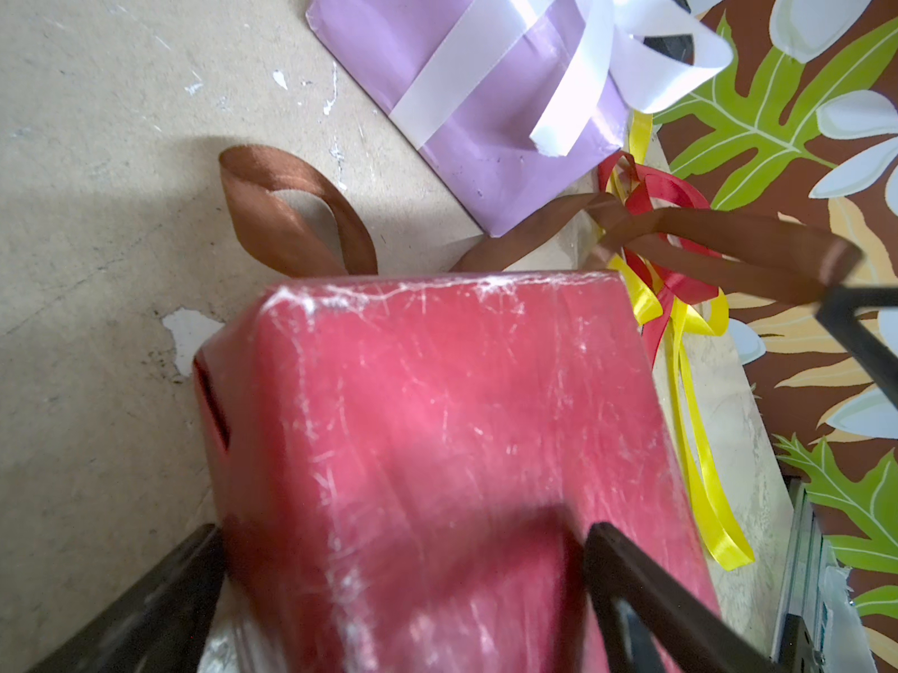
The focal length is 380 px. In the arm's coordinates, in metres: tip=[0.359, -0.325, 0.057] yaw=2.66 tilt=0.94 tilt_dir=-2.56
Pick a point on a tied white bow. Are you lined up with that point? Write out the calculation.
Tied white bow: at (653, 80)
Spot straight below the gripper: (409, 546)
Error right in the picture ≈ 0.088 m
Error up in the picture ≈ 0.156 m
Picture right, in the arm's axes = (cos(yaw), sin(yaw)) = (cos(2.66), sin(2.66)) = (-0.886, 0.463)
Picture up, in the arm's axes = (-sin(yaw), cos(yaw)) = (-0.463, -0.886)
Move = error right × picture right + error up × picture up = 0.088 × (-0.886, 0.463) + 0.156 × (-0.463, -0.886) = (-0.150, -0.097) m
Goal = tip + move = (0.359, -0.325) + (-0.150, -0.097) = (0.209, -0.422) m
Distance to move = √((-0.150)² + (-0.097)²) = 0.179 m
Lined up (within 0.02 m)? 0.179 ≥ 0.02, so no
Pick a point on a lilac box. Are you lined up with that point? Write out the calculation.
Lilac box: at (384, 36)
Spot straight below the gripper: (409, 546)
Error right in the picture ≈ -0.002 m
Error up in the picture ≈ 0.183 m
Picture right, in the arm's axes = (cos(yaw), sin(yaw)) = (cos(2.66), sin(2.66)) = (-0.886, 0.463)
Picture up, in the arm's axes = (-sin(yaw), cos(yaw)) = (-0.463, -0.886)
Move = error right × picture right + error up × picture up = -0.002 × (-0.886, 0.463) + 0.183 × (-0.463, -0.886) = (-0.083, -0.163) m
Goal = tip + move = (0.359, -0.325) + (-0.083, -0.163) = (0.276, -0.488) m
Distance to move = √((-0.083)² + (-0.163)²) = 0.183 m
Lined up (within 0.02 m)? 0.183 ≥ 0.02, so no
